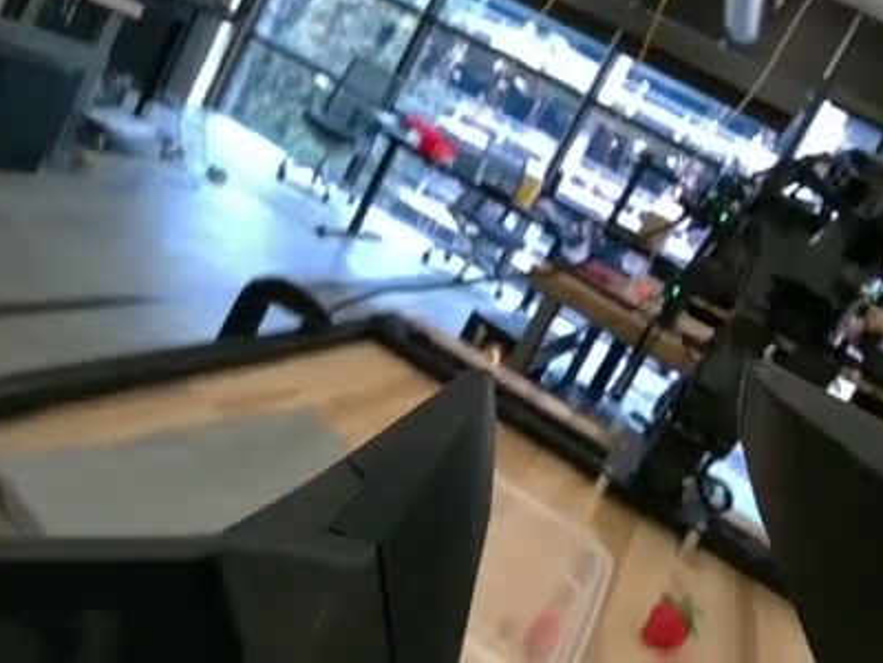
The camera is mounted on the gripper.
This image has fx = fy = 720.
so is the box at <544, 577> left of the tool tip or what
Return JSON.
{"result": true}
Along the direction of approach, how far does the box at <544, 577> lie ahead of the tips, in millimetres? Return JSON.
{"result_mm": 254}
